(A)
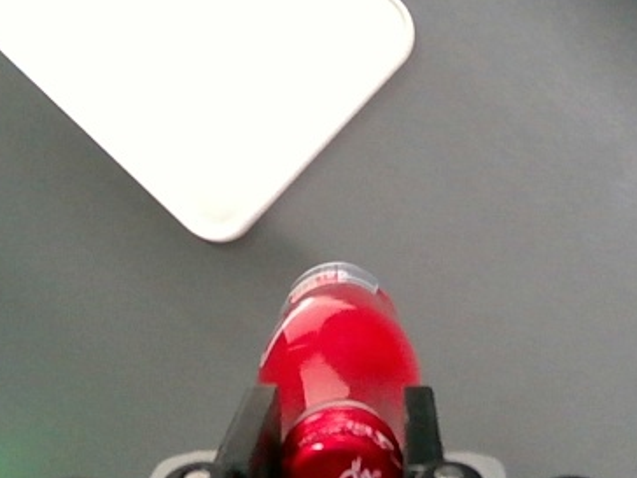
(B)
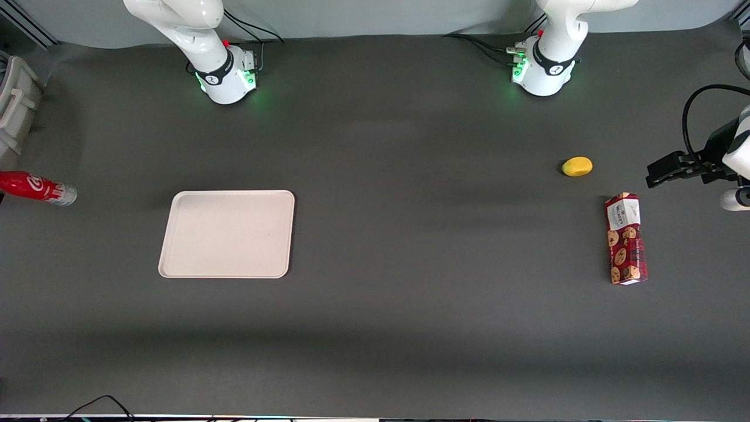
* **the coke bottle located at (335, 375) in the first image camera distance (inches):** 6
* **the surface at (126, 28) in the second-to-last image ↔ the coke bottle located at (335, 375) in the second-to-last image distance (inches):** 19
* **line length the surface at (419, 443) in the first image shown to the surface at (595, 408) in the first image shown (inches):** 21
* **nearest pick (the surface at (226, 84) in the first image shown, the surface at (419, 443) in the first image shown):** surface at (419, 443) in the first image shown
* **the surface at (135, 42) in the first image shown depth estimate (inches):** 23
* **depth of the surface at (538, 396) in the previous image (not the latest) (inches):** 23
